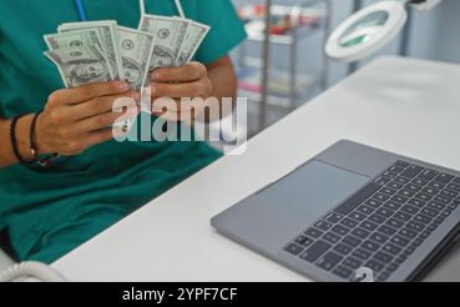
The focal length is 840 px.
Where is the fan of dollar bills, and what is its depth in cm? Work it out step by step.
Location: (122, 49)
Opposite edges: (49, 58), (206, 35)
Size in pixels = sqrt((206 - 49)**2 + (58 - 35)**2) = 159 px
True size ~ 16.1 cm
Depth = focal length * true size / size in pixels = 840 * 16.1 / 159 = 85.1 cm
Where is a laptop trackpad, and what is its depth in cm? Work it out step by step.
Location: (289, 205)
Opposite edges: (230, 233), (365, 176)
Size in pixels = sqrt((365 - 230)**2 + (233 - 176)**2) = 147 px
True size ~ 13.9 cm
Depth = focal length * true size / size in pixels = 840 * 13.9 / 147 = 79.4 cm
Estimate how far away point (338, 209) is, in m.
0.784
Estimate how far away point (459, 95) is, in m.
1.066
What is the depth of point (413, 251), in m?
0.723
